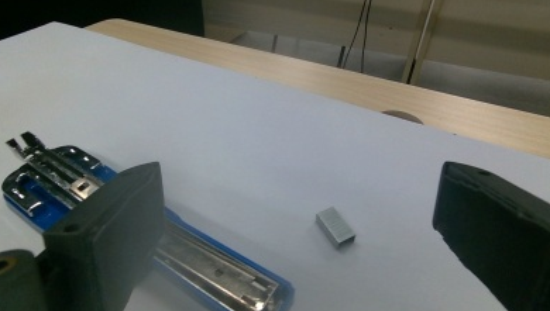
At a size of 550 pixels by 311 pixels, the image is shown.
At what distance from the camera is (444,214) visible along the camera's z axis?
89mm

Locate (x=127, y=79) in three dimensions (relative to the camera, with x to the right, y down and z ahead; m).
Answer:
(-0.165, -0.085, 0.338)

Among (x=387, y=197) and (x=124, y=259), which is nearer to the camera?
(x=124, y=259)

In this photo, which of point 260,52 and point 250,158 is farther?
point 260,52

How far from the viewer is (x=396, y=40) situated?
1.267 meters

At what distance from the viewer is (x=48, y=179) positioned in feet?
0.614

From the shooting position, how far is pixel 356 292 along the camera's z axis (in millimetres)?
161

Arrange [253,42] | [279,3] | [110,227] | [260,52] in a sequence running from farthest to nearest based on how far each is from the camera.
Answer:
[253,42] > [279,3] > [260,52] > [110,227]

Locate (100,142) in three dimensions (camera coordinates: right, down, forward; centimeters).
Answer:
(-14.8, -1.1, 25.7)

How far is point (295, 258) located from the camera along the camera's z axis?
0.176 meters

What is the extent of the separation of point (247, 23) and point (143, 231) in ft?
5.221

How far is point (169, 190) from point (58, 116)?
163 mm

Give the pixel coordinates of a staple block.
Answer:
(336, 227)

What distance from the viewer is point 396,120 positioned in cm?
26.9

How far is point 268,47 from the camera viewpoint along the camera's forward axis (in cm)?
154.2

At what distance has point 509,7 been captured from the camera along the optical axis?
3.444 feet

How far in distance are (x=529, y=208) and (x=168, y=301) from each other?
15.8cm

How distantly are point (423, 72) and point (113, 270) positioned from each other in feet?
4.774
